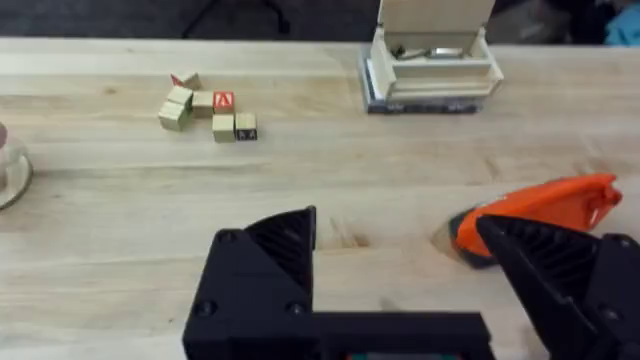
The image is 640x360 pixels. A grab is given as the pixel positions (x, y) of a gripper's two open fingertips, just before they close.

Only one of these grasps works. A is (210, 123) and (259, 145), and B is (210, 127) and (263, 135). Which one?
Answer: B

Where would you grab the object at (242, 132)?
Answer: [[212, 131], [260, 131]]

